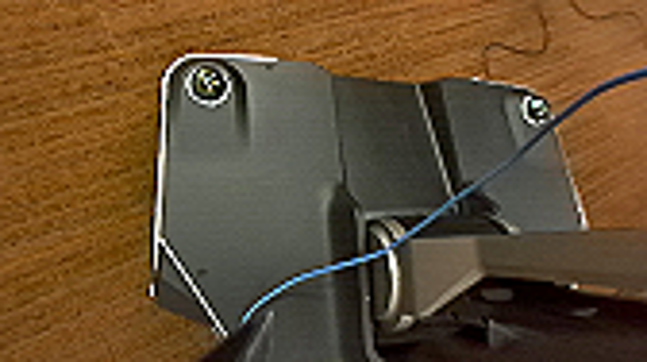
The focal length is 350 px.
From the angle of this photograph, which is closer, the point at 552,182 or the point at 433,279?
the point at 433,279

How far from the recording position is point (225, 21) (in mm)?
616

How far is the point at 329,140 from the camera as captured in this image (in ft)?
1.522

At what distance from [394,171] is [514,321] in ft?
0.952

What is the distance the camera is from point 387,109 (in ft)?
1.809

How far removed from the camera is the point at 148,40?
65.5cm

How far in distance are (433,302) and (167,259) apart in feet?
0.895

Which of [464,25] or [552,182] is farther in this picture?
[464,25]

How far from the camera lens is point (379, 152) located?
52.4 centimetres

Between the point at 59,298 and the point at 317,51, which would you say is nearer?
the point at 59,298

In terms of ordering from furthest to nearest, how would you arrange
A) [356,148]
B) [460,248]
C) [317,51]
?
[317,51], [356,148], [460,248]

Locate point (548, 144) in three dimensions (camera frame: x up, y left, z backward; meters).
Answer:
(0.064, -0.389, -0.603)

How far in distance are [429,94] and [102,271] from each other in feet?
2.166

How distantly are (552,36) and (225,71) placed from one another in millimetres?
996

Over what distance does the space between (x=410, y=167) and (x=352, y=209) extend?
16.0 cm

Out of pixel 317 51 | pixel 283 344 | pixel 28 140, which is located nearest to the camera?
pixel 283 344

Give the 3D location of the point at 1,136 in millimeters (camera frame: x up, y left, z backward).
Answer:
(74, 536, -582)

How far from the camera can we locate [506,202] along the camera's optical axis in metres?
0.542

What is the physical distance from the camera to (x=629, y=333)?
0.210m

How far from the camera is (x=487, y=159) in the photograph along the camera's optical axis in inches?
21.64

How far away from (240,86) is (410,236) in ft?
0.926

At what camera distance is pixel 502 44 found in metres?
0.921

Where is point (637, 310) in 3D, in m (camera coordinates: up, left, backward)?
(-0.084, -0.206, -0.228)
